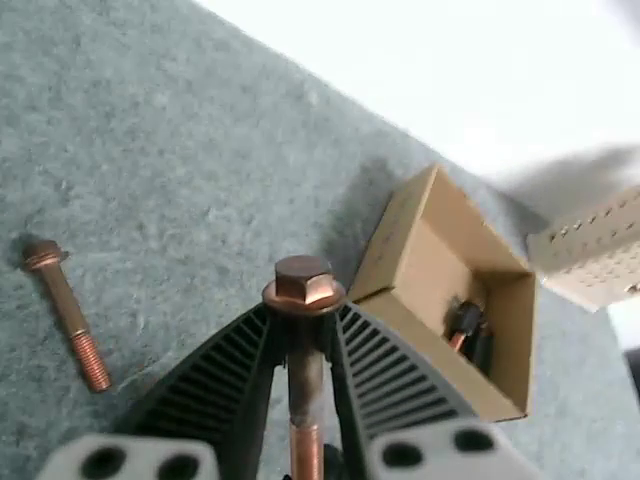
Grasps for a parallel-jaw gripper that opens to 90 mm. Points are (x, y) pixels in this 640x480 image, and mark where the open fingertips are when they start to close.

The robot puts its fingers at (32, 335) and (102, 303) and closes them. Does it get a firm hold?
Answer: Yes

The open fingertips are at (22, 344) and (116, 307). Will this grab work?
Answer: Yes

